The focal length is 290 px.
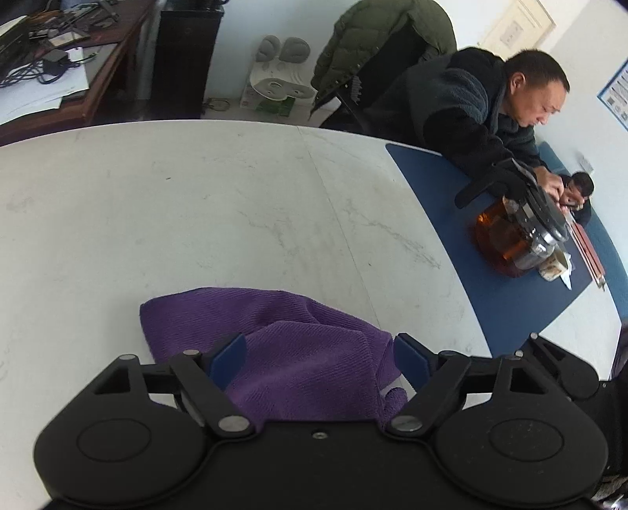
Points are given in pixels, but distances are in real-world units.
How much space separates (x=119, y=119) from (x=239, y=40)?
2.741 feet

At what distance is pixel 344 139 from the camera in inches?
16.96

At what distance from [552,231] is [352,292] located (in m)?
0.318

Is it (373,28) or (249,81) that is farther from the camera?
(249,81)

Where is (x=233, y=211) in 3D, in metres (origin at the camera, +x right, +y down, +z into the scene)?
(-0.087, -0.056, 0.285)

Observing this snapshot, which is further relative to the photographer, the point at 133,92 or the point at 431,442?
the point at 133,92

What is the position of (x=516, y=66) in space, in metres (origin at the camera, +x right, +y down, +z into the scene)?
(0.552, -0.558, 0.527)

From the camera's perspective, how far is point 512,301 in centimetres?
39.9

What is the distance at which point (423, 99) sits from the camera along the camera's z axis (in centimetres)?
64.0

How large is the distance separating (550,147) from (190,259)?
121.38 inches

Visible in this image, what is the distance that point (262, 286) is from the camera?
0.842ft

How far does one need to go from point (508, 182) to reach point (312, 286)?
1.080ft

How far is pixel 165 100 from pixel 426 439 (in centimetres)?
176.4

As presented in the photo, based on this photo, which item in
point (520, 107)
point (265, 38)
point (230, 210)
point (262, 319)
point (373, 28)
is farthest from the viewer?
point (265, 38)

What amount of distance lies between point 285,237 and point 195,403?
0.237m

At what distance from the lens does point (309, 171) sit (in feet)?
1.179

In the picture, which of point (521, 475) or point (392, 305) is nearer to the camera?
point (521, 475)

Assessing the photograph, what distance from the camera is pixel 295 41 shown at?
140.8cm

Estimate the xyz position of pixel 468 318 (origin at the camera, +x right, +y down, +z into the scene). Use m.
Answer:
(0.192, 0.067, 0.338)

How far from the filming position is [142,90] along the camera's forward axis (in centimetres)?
120.9

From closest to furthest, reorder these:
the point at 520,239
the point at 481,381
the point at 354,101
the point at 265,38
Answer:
1. the point at 481,381
2. the point at 520,239
3. the point at 354,101
4. the point at 265,38

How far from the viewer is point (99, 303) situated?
0.190 m

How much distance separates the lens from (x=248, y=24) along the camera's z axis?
1.213m
